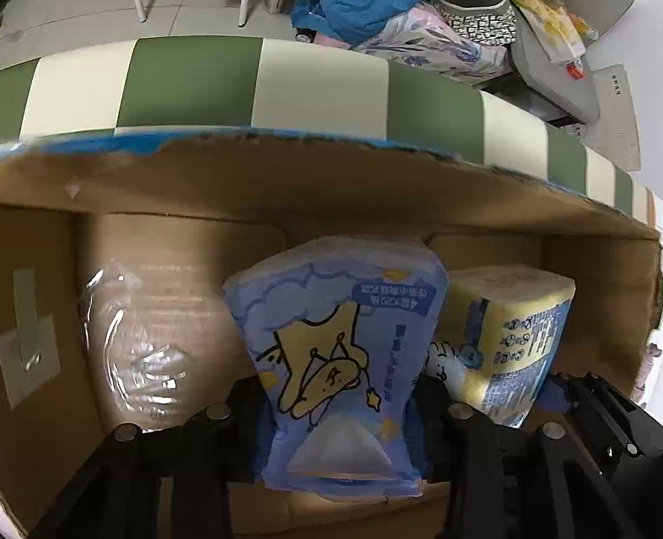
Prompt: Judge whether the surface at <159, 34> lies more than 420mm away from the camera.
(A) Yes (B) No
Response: A

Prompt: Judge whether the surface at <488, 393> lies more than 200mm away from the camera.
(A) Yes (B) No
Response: B

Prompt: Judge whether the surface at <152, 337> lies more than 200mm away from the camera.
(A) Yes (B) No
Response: B

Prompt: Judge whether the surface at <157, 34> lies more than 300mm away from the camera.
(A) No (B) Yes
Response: B

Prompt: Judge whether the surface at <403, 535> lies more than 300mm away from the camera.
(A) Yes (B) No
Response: B

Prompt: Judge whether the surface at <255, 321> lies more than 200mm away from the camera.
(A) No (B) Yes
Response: A

